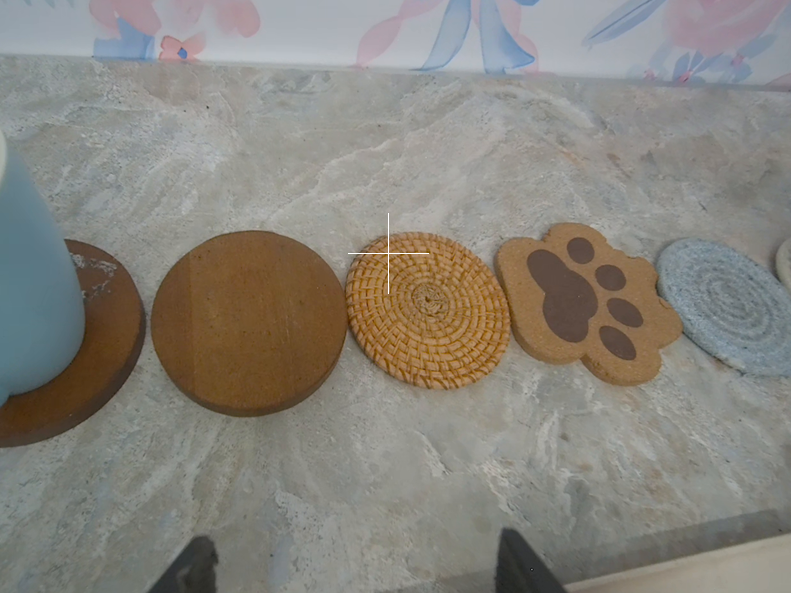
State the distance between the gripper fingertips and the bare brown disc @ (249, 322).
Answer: Approx. 16.4 cm
